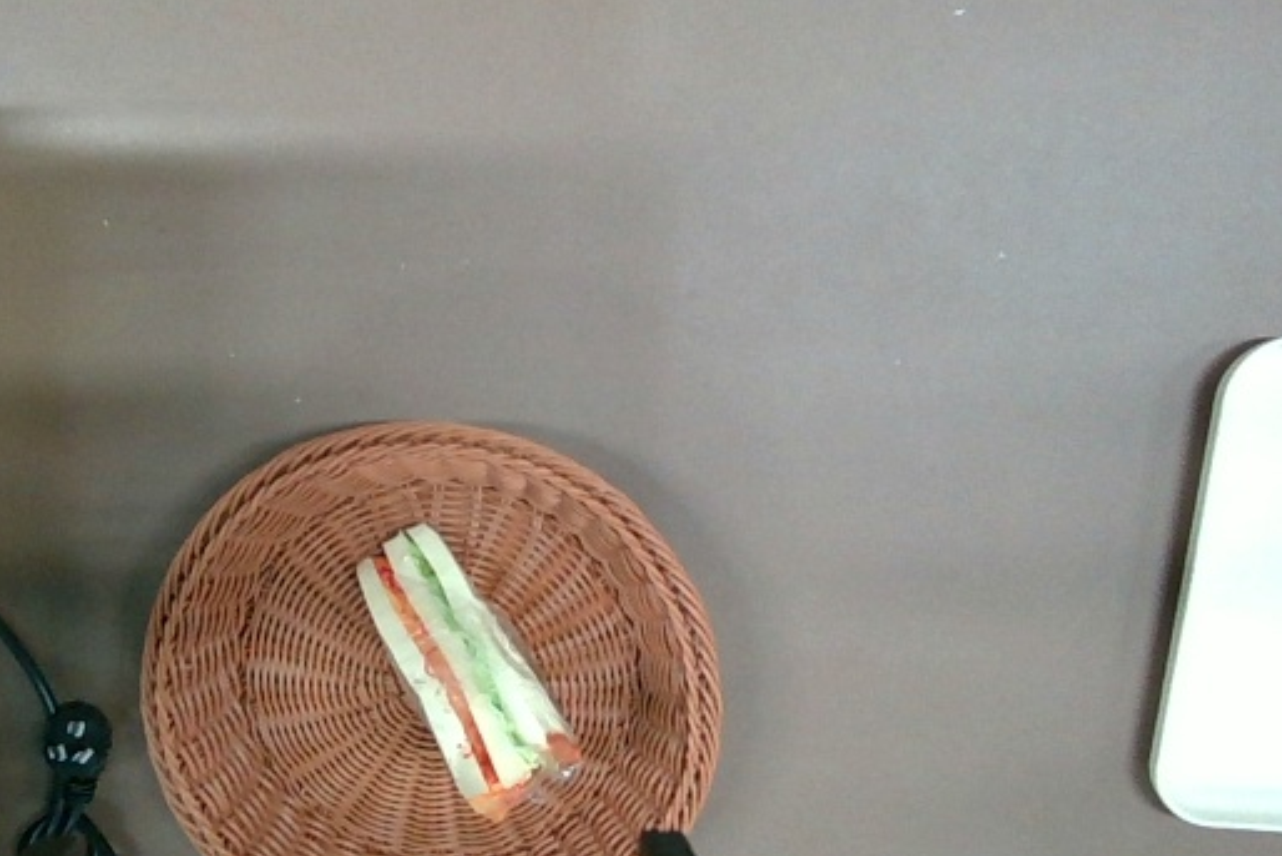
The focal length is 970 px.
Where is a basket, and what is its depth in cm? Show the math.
Pixel: (260, 819)
Endpoints: (143, 677), (720, 715)
Span in the image = √((720 - 143)² + (715 - 677)²) = 578 px
Real span ≈ 29.1 cm
Distance = focal length · real span / span in the image = 970 · 29.1 / 578 = 48.8 cm
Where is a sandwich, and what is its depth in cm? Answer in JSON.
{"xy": [465, 667], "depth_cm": 43.8}
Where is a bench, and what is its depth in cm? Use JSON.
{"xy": [697, 158], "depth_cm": 48.9}
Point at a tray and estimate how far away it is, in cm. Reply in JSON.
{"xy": [1220, 605], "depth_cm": 50.4}
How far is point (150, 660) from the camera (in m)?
0.49
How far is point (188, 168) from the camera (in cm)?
50.3
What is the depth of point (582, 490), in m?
0.46
